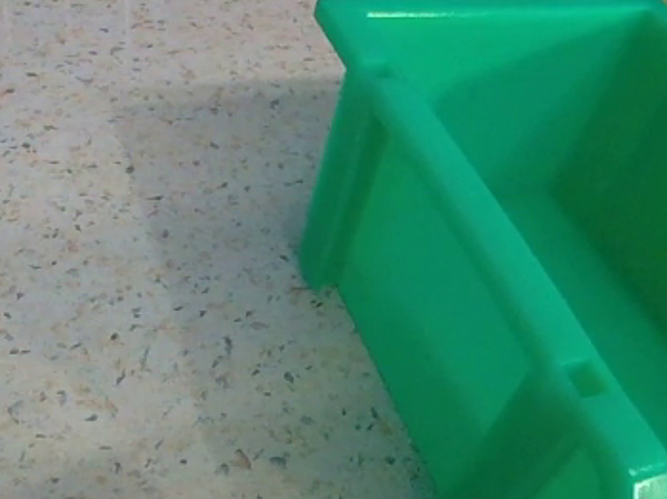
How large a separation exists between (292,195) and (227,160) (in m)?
0.03

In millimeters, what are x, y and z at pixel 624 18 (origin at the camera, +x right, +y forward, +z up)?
(89, 234, 72)

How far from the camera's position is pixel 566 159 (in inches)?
10.74

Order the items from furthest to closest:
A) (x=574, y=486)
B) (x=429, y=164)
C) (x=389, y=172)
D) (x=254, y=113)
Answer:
(x=254, y=113)
(x=389, y=172)
(x=429, y=164)
(x=574, y=486)

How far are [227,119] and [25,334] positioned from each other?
0.12 meters

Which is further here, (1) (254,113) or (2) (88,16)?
(2) (88,16)

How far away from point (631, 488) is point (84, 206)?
0.18m

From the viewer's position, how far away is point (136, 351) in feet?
0.67

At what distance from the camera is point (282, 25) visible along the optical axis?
1.116ft

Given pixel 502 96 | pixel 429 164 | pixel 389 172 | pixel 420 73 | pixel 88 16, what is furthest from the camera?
pixel 88 16

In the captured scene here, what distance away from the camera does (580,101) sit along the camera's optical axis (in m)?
0.25

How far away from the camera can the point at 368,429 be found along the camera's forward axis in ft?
0.67

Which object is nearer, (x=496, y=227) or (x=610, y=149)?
(x=496, y=227)

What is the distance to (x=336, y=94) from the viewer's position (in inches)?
12.22

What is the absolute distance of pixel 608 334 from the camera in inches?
9.53

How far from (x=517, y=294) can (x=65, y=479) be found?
0.12 m

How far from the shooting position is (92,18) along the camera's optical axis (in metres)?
0.31

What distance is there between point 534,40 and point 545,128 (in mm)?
39

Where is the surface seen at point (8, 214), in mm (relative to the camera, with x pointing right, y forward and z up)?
(-103, 228, 11)

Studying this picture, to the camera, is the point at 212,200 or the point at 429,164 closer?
the point at 429,164

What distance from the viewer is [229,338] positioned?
8.40 inches

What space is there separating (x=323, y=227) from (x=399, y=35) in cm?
5.8

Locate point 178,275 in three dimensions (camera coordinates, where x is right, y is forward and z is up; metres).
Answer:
(-0.048, 0.226, -0.008)
